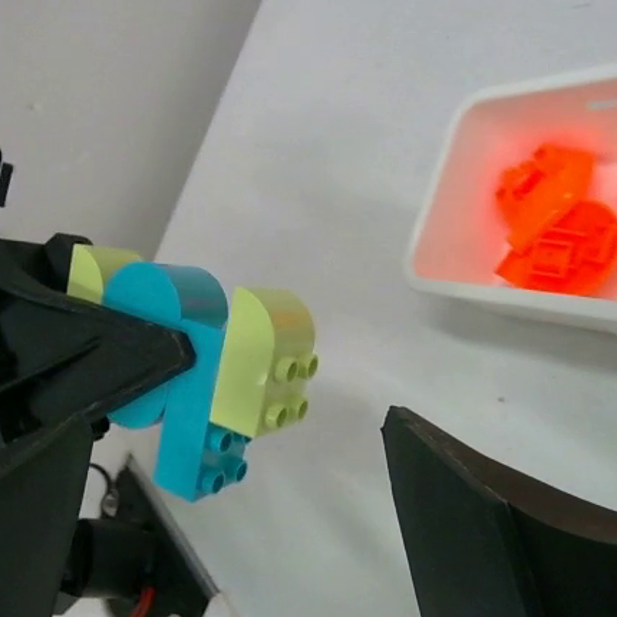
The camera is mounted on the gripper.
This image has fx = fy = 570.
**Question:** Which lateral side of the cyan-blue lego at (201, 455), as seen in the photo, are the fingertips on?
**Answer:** right

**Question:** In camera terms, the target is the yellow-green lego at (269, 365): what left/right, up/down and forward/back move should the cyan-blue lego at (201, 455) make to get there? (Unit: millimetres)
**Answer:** 23 to the right, 32 up, 15 back

